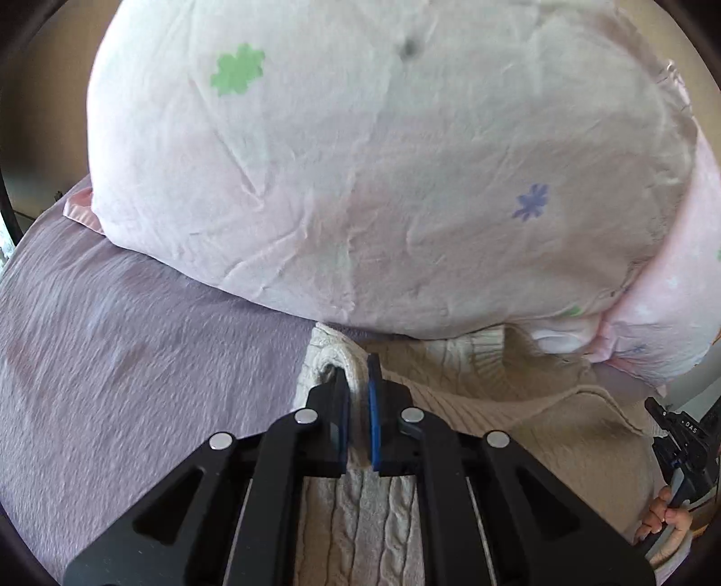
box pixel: not in this picture
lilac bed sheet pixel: [135, 359]
